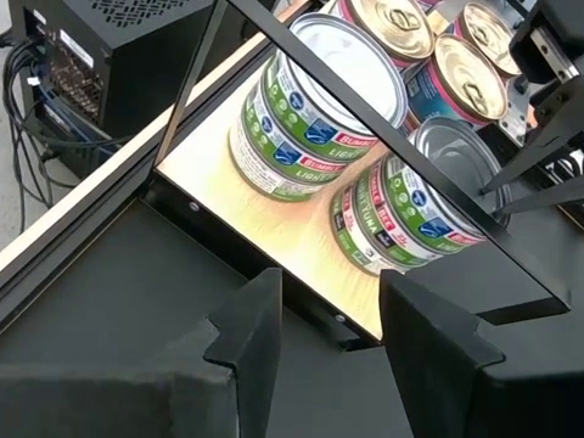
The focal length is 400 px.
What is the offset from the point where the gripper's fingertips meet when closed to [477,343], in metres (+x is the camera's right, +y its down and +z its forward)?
(0.019, 0.000, -0.045)

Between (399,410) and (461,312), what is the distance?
287mm

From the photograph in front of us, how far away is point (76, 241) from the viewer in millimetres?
239

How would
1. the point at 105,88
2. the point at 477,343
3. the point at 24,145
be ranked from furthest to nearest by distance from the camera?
1. the point at 24,145
2. the point at 105,88
3. the point at 477,343

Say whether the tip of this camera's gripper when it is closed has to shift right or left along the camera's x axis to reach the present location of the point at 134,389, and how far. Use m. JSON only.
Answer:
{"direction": "left", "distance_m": 0.025}

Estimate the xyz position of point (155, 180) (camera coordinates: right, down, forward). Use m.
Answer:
(-0.091, -0.026, 0.264)

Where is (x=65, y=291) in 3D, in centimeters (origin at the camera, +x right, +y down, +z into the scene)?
(-13.9, 4.4, 24.2)

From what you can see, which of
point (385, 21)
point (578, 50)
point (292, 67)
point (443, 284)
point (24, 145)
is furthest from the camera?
point (24, 145)

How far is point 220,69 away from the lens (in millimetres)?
360

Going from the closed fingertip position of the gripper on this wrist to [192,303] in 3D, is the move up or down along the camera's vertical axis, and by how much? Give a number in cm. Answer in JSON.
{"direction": "down", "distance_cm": 3.9}

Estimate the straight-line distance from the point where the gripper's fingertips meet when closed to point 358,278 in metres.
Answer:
0.193

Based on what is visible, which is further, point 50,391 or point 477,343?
point 477,343

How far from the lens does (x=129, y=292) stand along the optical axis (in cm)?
25.9

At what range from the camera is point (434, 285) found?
15.67 inches

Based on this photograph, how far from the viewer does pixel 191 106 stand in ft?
1.034

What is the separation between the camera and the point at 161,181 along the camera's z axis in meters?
0.260

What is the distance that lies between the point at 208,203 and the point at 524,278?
41.2 centimetres

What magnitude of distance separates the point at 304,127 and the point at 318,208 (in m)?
0.093

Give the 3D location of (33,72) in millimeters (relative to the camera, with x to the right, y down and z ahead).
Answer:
(-542, -307, 828)

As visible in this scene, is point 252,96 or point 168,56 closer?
point 252,96

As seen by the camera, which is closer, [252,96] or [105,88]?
[252,96]

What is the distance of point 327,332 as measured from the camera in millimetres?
313

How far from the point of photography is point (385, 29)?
29.4 centimetres

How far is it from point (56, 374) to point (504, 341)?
0.065m

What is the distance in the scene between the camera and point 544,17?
24.2 centimetres

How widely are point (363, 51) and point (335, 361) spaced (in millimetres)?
228

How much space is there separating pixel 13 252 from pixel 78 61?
62.9cm
